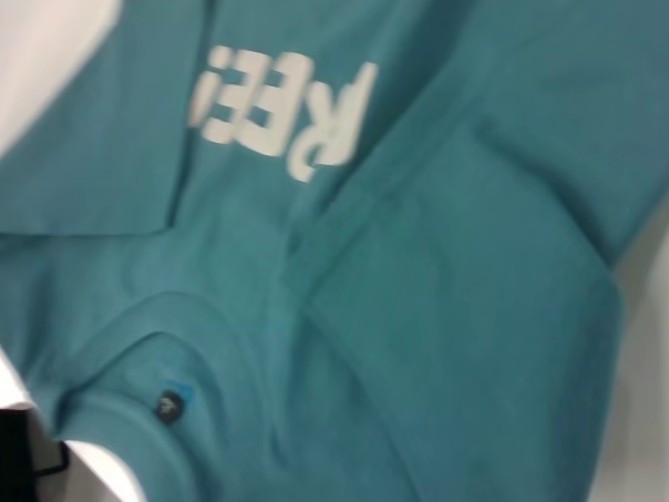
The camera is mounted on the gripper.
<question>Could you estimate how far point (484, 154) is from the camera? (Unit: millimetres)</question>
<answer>About 252 mm</answer>
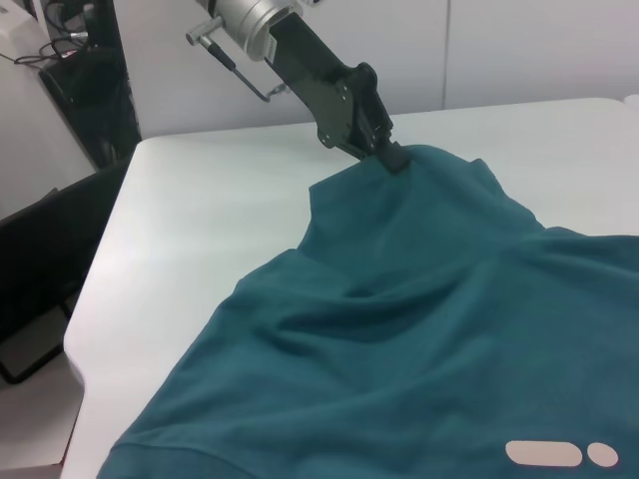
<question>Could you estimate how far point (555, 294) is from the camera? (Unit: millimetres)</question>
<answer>About 370 mm</answer>
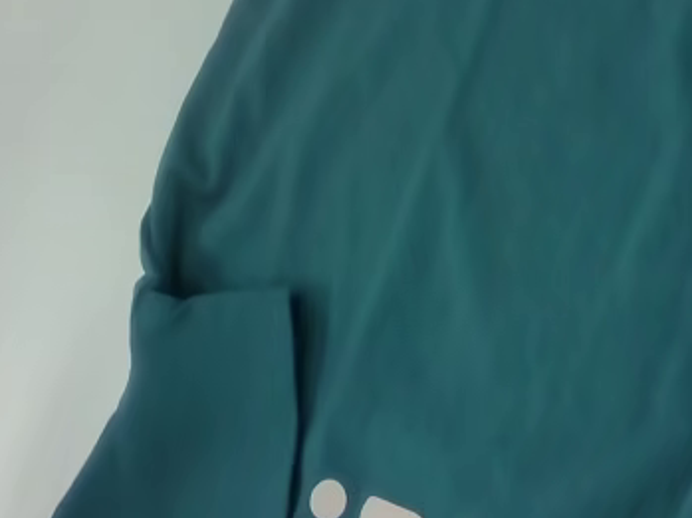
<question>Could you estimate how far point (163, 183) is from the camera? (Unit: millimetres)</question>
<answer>About 493 mm</answer>
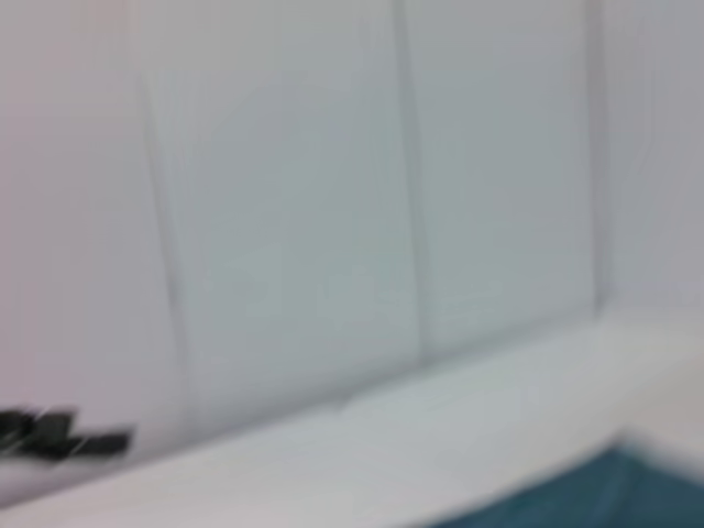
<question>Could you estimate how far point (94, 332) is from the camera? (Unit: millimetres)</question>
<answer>About 876 mm</answer>
